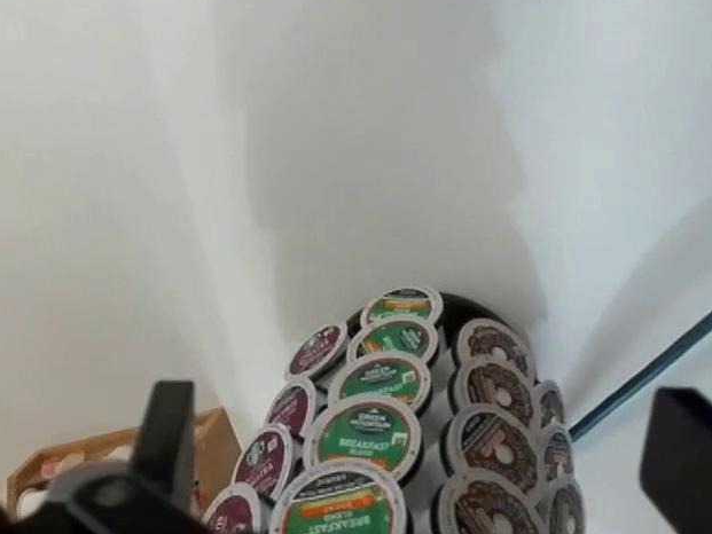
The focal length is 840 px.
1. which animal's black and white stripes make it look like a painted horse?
A zebra
2. If you measured straight from the green-faced pod seen at (341, 524) to the spot at (258, 257) with a ruler, what would you get in millimeters? Roughly is fine.
253
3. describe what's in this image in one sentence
A carousel-style holder full of coffee pods with green, maroon and brown lids stands on a white surface, with part of a wooden box at the lower left and dark gripper fingers at the edges.
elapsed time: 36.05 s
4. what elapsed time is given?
The elapsed time is 36.05 s.
5. Estimate the distance between the camera and the green-faced pod seen at (341, 524). Use millimeters. Roughly is fine.
351
6. Can you tell if the spot at (169, 107) is more than 1000 mm away from the camera? Write 1 for yes and 0 for no.
0
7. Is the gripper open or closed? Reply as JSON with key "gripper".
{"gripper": "open"}
